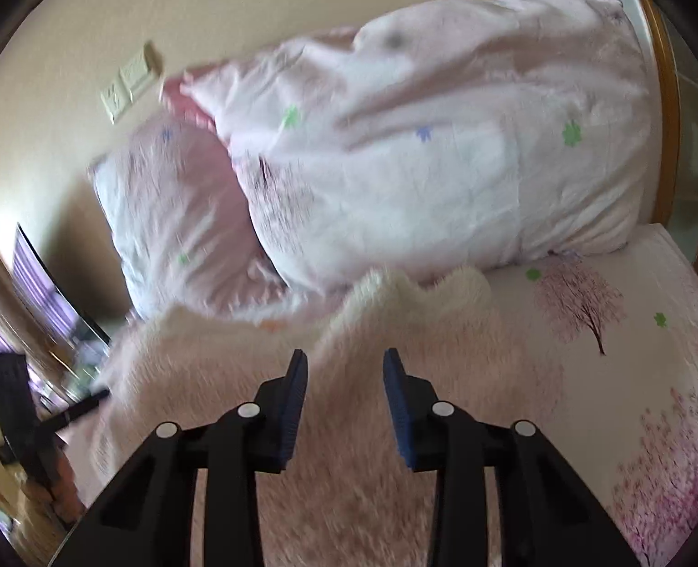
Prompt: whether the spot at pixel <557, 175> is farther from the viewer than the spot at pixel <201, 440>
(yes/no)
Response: Yes

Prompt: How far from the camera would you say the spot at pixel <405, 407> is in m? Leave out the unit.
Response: 0.080

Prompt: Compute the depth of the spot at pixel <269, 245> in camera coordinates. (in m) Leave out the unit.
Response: 0.360

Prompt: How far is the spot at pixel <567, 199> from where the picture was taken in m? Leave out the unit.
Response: 0.206

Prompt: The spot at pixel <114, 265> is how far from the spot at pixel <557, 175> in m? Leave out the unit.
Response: 0.964

